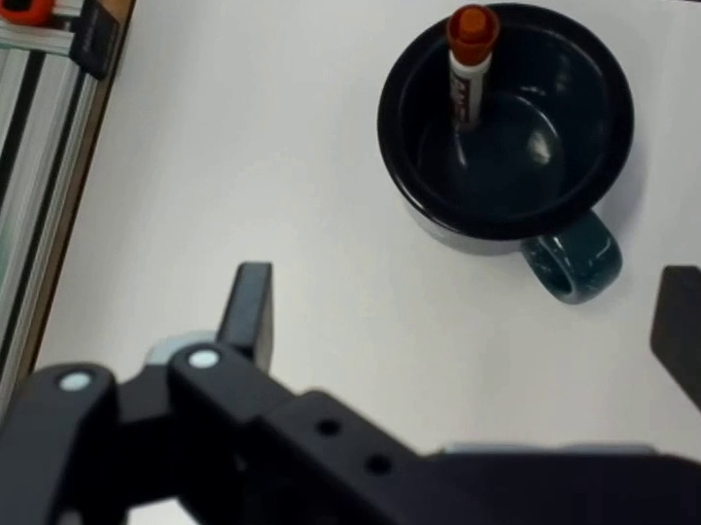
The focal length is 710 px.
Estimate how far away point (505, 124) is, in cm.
37.6
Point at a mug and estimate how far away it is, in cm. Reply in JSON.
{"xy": [502, 184], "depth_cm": 37.2}
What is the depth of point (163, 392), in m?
0.11
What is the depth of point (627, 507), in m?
0.09
